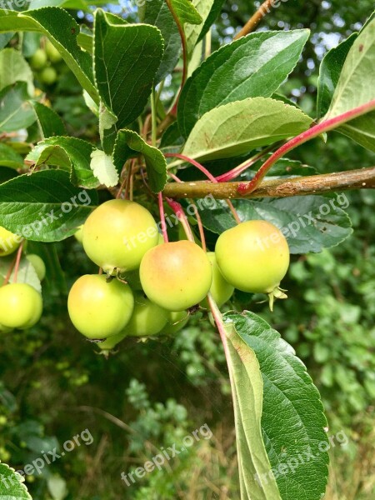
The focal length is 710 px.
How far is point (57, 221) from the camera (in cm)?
30.6
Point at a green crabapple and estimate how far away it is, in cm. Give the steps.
Pixel: (253, 257)
Endpoints: (231, 228), (284, 297)
Apparent size = √((284 − 231)² + (297 − 228)²) = 87 px
Actual size ≈ 3.4 cm
Depth = focal length × actual size ÷ apparent size = 710 × 3.4 ÷ 87 = 27.7 cm
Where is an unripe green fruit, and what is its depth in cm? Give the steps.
Pixel: (119, 235)
Endpoints: (87, 253), (152, 216)
Apparent size = √((152 − 87)² + (253 − 216)²) = 75 px
Actual size ≈ 2.9 cm
Depth = focal length × actual size ÷ apparent size = 710 × 2.9 ÷ 75 = 27.5 cm
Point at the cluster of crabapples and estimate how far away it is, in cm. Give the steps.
Pixel: (164, 272)
Endpoints: (71, 289), (287, 254)
Apparent size = √((287 − 71)² + (289 − 254)²) = 219 px
Actual size ≈ 8.7 cm
Depth = focal length × actual size ÷ apparent size = 710 × 8.7 ÷ 219 = 28.2 cm
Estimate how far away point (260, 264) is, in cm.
27.5
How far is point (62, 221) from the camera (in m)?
0.307
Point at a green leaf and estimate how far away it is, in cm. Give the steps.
Pixel: (289, 218)
Endpoints: (201, 212), (351, 227)
Apparent size = √((351 − 201)² + (227 − 212)²) = 151 px
Actual size ≈ 7.5 cm
Depth = focal length × actual size ÷ apparent size = 710 × 7.5 ÷ 151 = 35.3 cm
